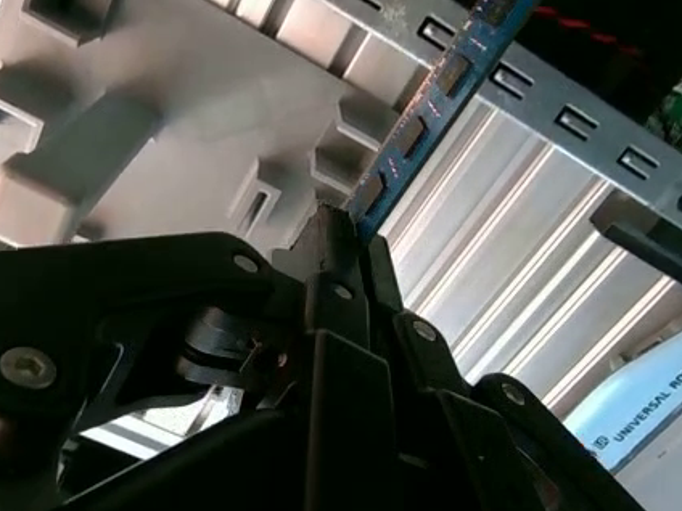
[INFO] the spot at (623, 431) camera distance: 41 cm
[INFO] the spot at (610, 110) farther than the spot at (462, 405) by: 7 cm
[INFO] depth offset the spot at (650, 217) relative to the spot at (132, 314): 12 cm
